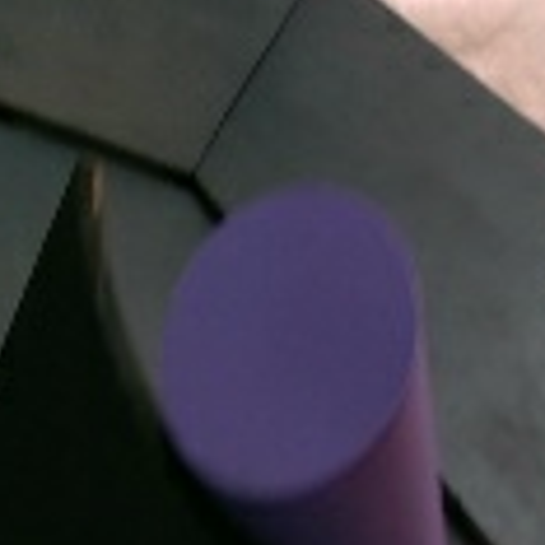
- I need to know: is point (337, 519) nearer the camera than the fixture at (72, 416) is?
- yes
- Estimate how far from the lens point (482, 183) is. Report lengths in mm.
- Roughly 444 mm from the viewpoint.
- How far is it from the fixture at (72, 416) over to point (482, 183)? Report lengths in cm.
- It comes to 33.9 cm.
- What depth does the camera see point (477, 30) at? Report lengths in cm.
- The camera is 59.3 cm from point (477, 30).
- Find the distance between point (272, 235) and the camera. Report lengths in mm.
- 147 mm or so.
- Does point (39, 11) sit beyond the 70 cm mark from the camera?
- no
